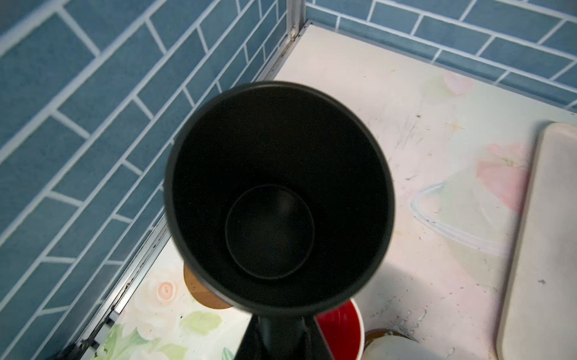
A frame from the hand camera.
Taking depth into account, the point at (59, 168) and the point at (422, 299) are 0.44 metres apart.
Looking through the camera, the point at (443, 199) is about 0.31 metres away.
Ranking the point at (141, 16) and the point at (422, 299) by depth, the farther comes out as the point at (422, 299).
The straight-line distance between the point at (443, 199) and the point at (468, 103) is 0.19 metres.
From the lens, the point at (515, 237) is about 0.29 metres away.
